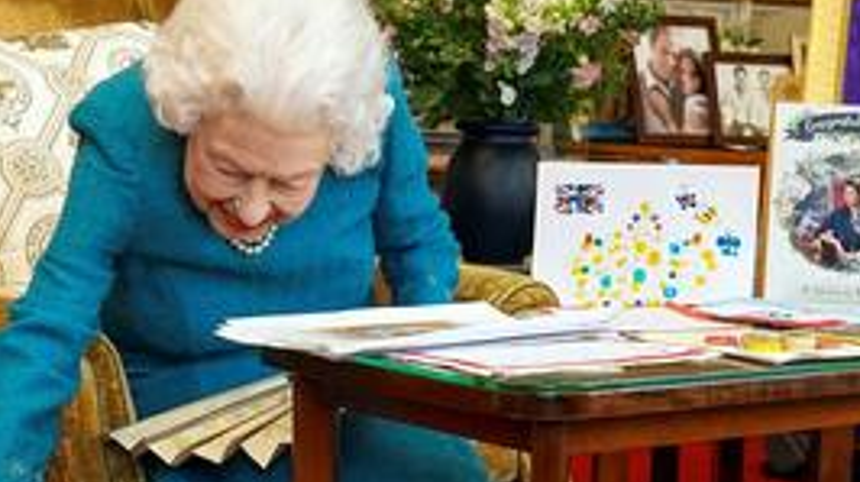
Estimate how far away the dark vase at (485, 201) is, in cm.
310.4
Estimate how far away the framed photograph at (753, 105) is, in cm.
504.7
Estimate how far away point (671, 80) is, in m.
5.07
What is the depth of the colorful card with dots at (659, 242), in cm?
251.0
